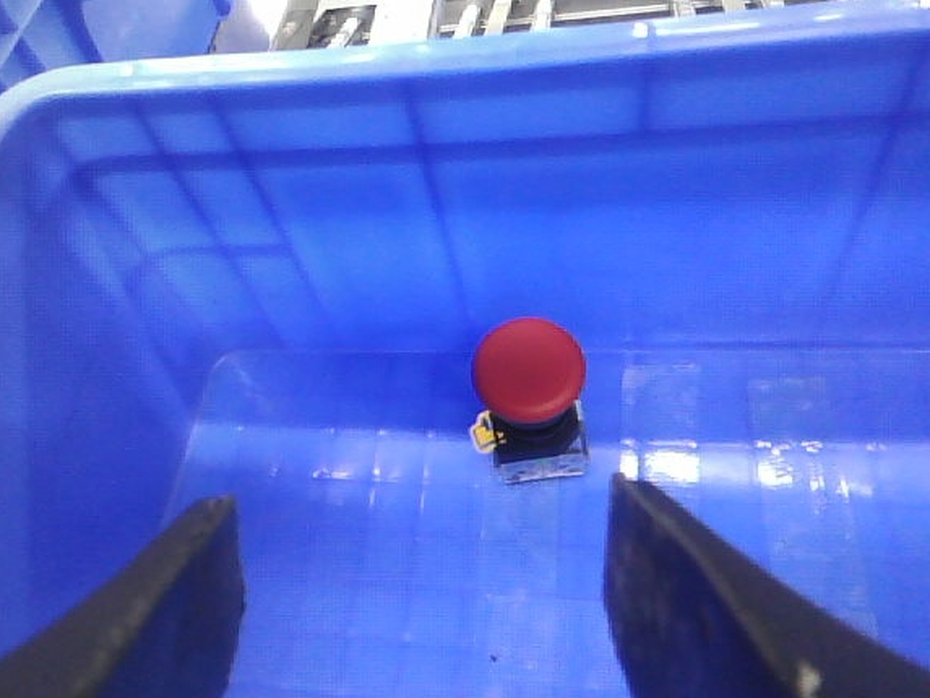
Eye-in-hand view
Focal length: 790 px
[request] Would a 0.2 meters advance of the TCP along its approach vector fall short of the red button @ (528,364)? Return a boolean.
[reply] false
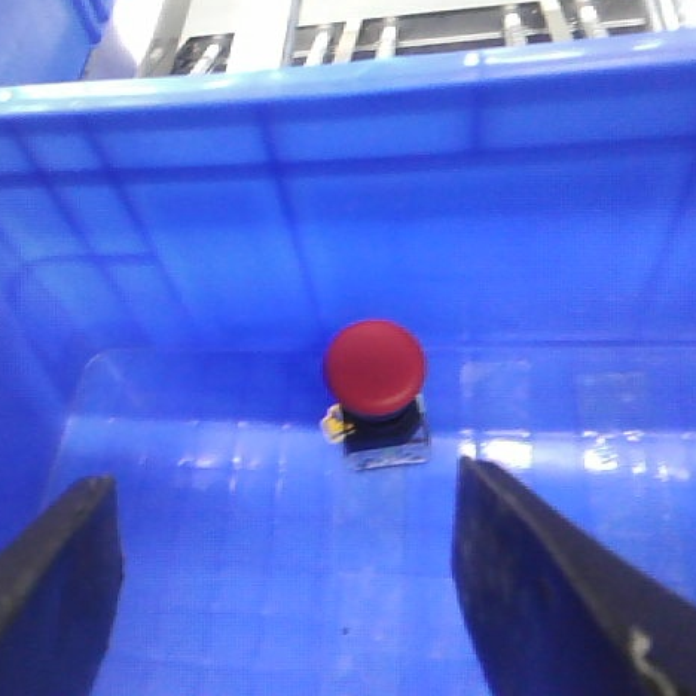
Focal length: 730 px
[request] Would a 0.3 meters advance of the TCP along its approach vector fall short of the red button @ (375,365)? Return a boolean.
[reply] false
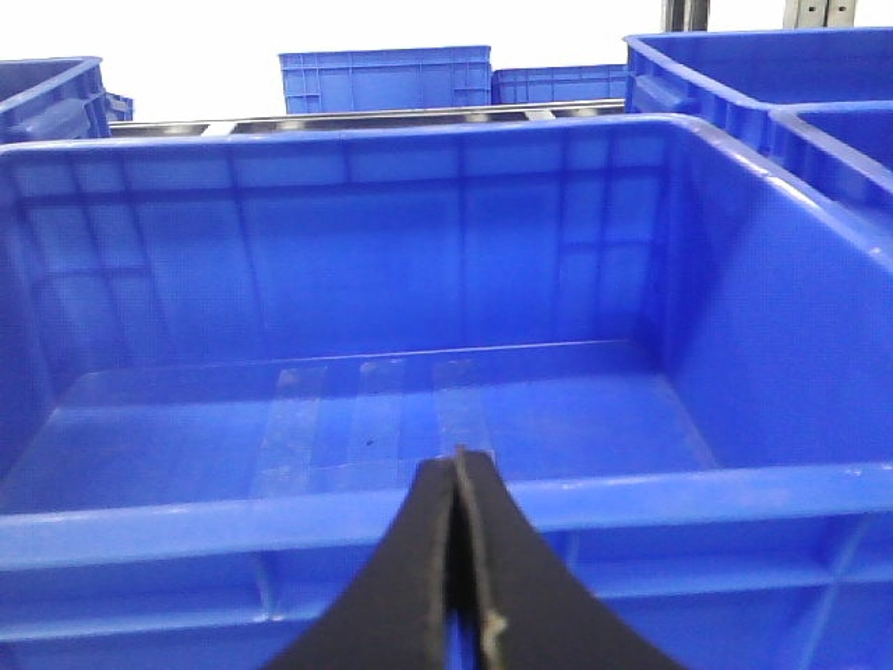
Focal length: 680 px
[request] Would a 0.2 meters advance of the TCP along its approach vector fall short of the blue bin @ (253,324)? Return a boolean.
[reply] true
